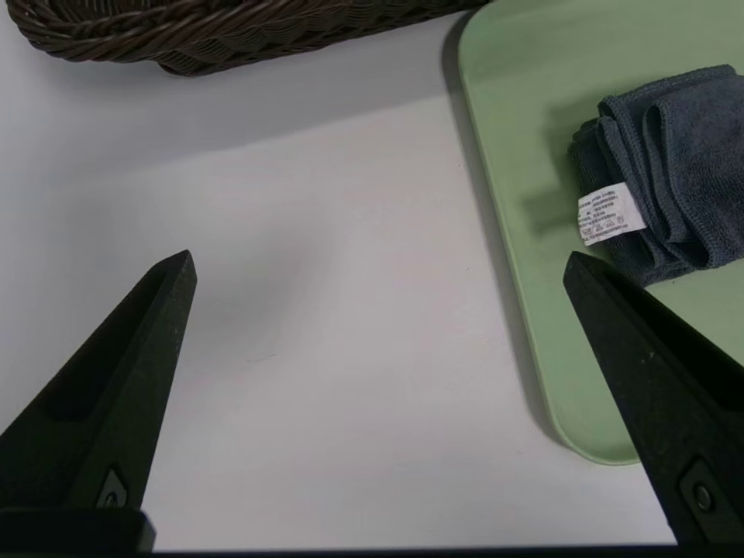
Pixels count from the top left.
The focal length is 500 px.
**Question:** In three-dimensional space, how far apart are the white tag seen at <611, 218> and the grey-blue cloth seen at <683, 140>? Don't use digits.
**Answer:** five centimetres

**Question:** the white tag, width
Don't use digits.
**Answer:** three centimetres

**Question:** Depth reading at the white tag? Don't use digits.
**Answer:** twenty-five centimetres

